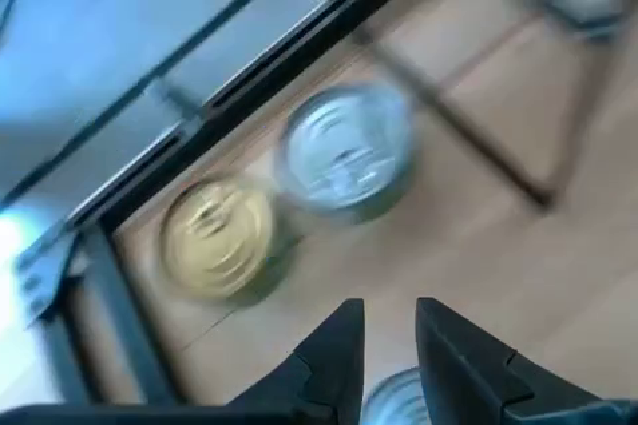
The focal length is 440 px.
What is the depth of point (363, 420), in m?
0.21
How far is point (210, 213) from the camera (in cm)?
27.9
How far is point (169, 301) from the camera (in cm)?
30.9
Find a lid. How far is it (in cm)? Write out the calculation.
Pixel: (220, 221)
Edges: (217, 179), (217, 297)
Size in the image = 297 - 179 = 118 px
Physical size ~ 7.8 cm
Distance from the camera = focal length * physical size / size in the image = 440 * 7.8 / 118 = 29.1 cm
